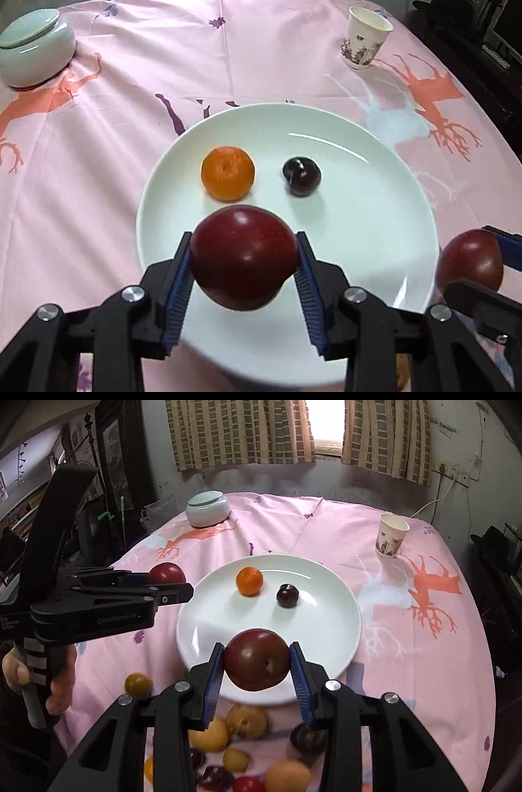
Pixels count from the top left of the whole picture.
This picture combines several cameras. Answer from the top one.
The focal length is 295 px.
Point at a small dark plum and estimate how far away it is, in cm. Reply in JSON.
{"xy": [301, 176], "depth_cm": 25.1}
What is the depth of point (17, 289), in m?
0.183
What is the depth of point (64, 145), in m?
0.283
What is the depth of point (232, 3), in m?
0.511
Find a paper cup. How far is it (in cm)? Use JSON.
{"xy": [365, 44], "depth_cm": 38.2}
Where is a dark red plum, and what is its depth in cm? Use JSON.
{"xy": [244, 257], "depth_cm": 9.3}
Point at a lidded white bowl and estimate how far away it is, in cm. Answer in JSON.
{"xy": [35, 53], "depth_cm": 31.3}
